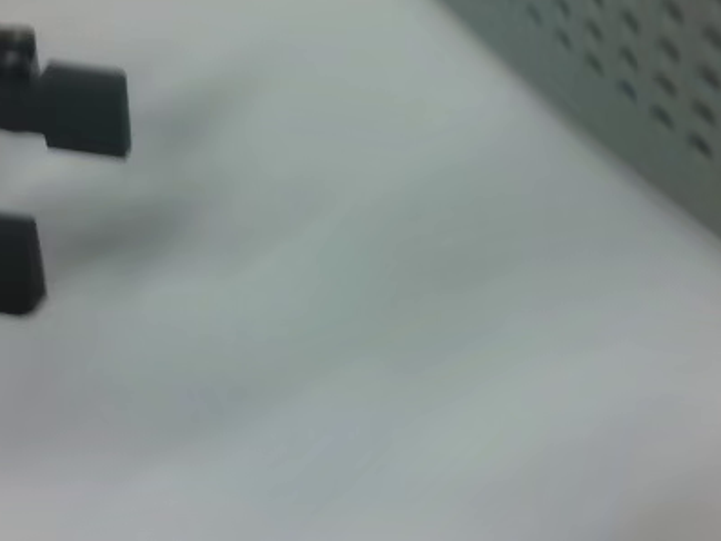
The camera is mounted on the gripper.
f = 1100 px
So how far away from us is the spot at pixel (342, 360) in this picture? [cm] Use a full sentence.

From where the picture was taken, the spot at pixel (342, 360) is about 25.7 cm away.

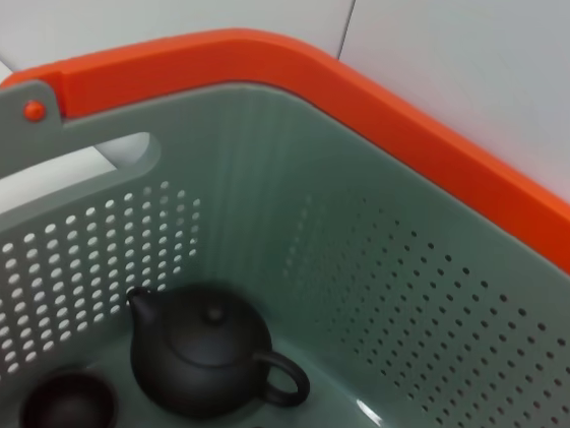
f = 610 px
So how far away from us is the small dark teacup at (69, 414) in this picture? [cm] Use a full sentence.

From where the picture was taken, the small dark teacup at (69, 414) is about 34.0 cm away.

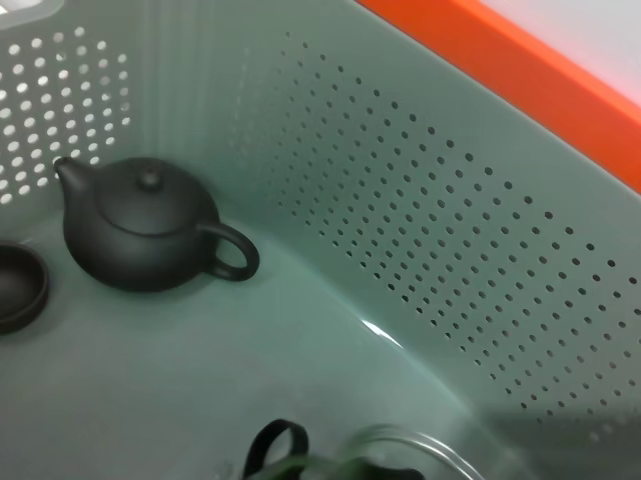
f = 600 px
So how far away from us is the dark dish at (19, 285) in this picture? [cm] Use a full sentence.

From where the picture was taken, the dark dish at (19, 285) is about 31.6 cm away.

